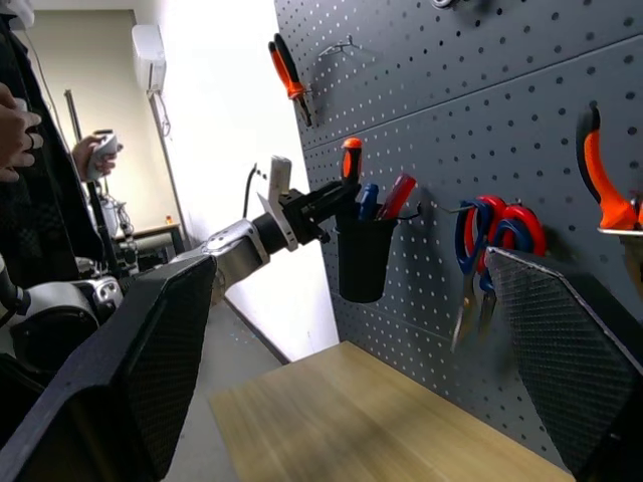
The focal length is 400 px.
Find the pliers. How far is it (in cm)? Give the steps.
Location: (282, 59)
Endpoints: (274, 40), (311, 126)
Size in pixels = √((311 - 274)² + (126 - 40)²) = 94 px
Actual size ≈ 15.4 cm
Depth = focal length · actual size / size in pixels = 400 · 15.4 / 94 = 65.5 cm
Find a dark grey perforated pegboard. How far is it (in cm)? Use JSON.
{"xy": [465, 97], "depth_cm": 38.6}
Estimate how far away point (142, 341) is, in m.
0.064
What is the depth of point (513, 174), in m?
0.359
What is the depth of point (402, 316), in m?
0.597
